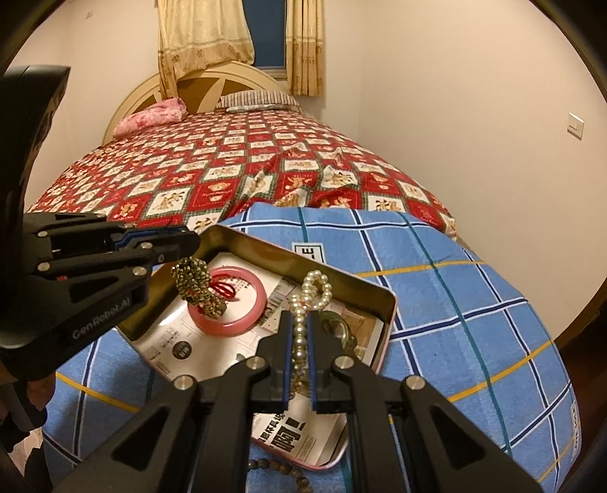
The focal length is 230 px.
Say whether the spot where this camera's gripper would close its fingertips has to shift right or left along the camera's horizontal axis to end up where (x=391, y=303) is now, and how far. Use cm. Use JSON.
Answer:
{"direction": "right", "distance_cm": 7.8}

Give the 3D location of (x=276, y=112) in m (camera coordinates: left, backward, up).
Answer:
(0.131, -1.358, 0.994)

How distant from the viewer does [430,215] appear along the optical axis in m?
0.409

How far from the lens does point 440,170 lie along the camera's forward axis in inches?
46.30

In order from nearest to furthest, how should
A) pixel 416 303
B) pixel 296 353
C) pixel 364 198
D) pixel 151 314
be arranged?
pixel 296 353 < pixel 151 314 < pixel 416 303 < pixel 364 198

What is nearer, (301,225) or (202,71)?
(301,225)

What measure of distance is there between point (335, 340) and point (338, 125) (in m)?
2.425

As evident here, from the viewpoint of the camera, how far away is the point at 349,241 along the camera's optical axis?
28.4 cm

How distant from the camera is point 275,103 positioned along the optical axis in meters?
1.464

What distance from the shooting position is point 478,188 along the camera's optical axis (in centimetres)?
92.4

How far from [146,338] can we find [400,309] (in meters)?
0.250

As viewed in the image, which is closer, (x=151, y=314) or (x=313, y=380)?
(x=313, y=380)

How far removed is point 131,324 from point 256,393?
6.75 inches

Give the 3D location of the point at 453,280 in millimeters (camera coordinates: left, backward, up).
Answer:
(-190, -233, -26)

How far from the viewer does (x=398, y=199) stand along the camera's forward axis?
1.347ft

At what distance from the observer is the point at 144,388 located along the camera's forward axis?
0.144 metres

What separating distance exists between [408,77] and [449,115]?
1.674ft

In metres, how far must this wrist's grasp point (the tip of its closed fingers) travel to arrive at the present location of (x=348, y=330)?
0.064

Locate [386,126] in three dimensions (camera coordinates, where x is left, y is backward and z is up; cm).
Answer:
(-74.8, -160.2, 109.8)

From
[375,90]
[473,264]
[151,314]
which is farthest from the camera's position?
[375,90]

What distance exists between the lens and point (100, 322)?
62 millimetres

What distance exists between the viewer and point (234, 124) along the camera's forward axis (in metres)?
1.014

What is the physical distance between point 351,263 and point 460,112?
4.441 feet

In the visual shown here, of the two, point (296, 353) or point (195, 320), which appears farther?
point (195, 320)

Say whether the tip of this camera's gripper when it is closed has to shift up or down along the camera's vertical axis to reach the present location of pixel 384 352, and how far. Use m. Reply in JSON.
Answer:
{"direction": "down", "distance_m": 0.026}

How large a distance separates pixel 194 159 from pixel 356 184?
1.472ft

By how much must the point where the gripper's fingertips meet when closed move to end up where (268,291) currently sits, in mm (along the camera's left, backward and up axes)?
(28, -99, 4)
